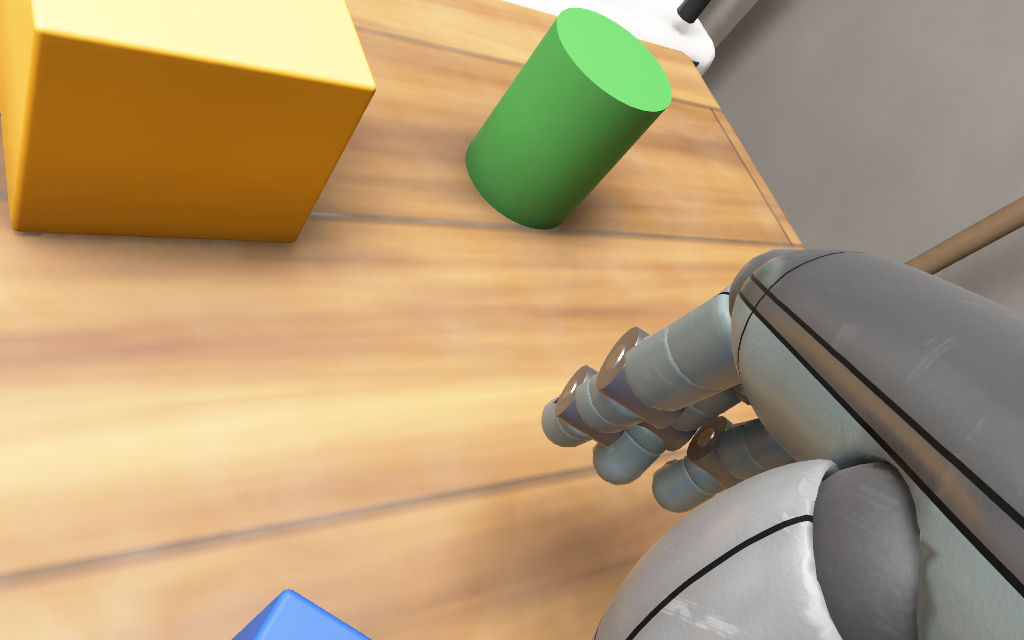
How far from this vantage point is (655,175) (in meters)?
0.459

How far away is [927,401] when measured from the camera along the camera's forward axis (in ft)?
0.273

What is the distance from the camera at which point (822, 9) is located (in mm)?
1524

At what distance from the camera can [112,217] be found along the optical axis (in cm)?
24.6

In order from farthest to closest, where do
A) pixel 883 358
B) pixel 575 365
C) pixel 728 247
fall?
pixel 728 247 → pixel 575 365 → pixel 883 358

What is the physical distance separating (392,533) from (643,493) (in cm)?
11.3

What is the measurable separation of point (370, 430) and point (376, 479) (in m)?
0.018

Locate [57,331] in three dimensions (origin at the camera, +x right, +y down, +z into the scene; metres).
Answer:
(-0.133, 0.003, 0.228)

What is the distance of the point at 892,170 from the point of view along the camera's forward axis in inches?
55.97

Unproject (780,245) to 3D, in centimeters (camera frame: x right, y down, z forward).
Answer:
(16.9, -4.7, 49.3)

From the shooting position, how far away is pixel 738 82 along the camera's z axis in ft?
5.516

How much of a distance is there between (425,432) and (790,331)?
0.183 m

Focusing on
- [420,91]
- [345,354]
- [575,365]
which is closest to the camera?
[345,354]

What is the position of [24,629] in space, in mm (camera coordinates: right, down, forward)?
(-116, 74, 186)

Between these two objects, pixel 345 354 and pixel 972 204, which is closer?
pixel 345 354

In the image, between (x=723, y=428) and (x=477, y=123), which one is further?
(x=477, y=123)

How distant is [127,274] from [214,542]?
0.301 ft

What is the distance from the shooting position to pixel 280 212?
0.272m

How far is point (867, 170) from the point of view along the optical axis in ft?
4.786

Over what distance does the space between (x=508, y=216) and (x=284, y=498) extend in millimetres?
177

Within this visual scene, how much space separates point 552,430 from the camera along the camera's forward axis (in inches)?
9.13

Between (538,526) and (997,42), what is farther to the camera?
(997,42)

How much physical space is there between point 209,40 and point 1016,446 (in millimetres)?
208
